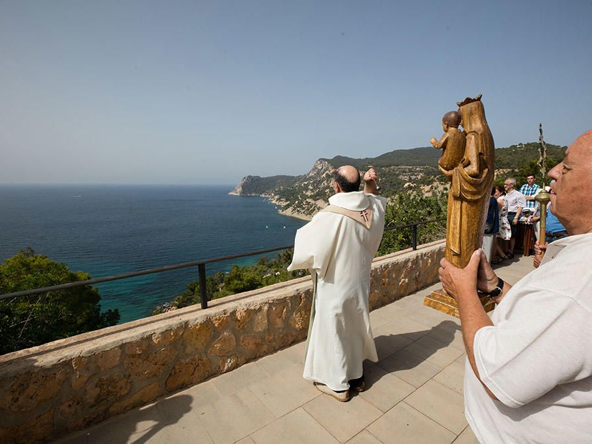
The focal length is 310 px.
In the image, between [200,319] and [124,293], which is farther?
[124,293]

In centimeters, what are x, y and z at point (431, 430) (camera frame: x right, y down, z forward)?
(103, 159, 234)

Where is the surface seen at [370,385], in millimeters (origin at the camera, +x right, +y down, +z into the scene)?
(696, 1520, 2859)

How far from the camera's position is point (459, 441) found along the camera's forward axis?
2233mm

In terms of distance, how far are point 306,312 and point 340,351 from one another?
0.95 m

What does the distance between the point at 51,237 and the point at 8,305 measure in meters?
75.2

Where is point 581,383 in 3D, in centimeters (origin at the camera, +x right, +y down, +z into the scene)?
(80, 45, 85)

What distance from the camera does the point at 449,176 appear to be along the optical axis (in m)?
3.87

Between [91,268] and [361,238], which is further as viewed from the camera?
[91,268]

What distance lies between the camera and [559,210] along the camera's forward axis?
1001 millimetres

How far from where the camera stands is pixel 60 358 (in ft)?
7.35

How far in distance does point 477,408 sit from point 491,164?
10.7 ft

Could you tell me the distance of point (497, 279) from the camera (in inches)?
52.7

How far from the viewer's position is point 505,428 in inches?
41.6

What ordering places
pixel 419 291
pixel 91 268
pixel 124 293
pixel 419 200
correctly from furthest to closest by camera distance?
pixel 91 268
pixel 124 293
pixel 419 200
pixel 419 291

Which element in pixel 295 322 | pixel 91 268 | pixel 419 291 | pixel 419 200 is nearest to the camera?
pixel 295 322

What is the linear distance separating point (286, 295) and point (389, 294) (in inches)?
81.2

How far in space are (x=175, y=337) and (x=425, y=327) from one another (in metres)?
3.01

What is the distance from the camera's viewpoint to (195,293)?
2518cm

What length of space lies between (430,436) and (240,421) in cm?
145

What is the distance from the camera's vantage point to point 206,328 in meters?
2.86

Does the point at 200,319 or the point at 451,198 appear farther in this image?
the point at 451,198

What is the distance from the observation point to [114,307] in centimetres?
3431
